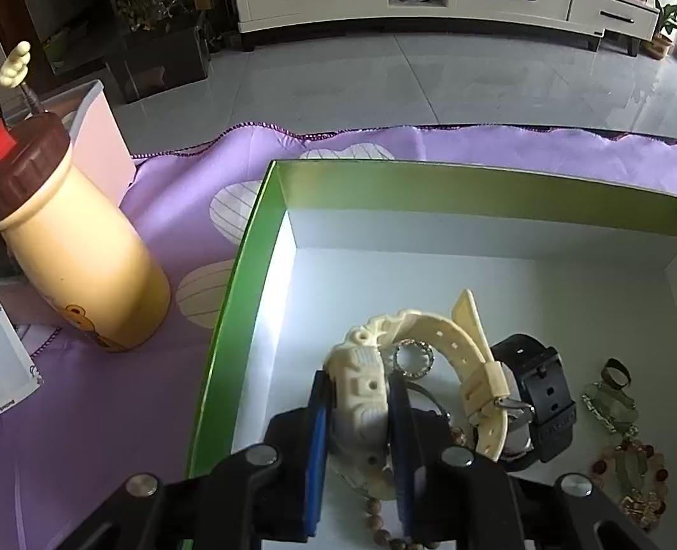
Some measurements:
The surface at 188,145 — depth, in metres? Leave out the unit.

1.101

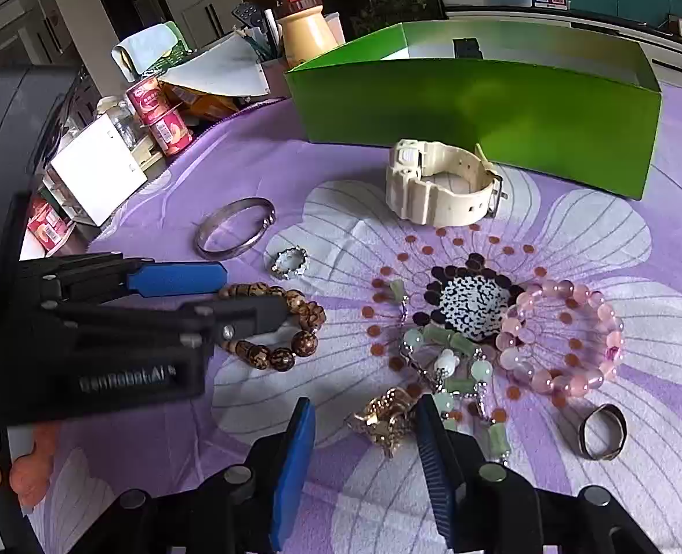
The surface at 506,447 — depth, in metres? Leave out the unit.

0.101

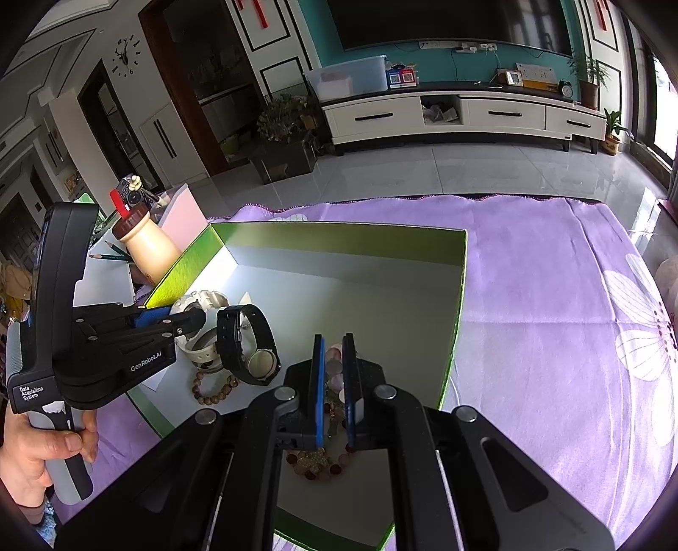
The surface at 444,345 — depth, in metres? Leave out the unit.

0.186

